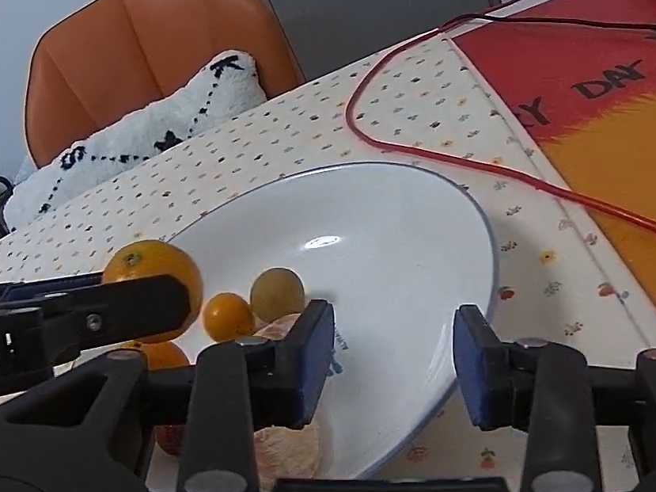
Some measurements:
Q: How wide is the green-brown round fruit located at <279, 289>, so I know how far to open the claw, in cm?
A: 2.6
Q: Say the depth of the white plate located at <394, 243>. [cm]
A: 27.8
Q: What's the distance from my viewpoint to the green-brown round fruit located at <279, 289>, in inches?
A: 10.5
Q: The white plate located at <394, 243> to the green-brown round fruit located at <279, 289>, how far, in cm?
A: 5.8
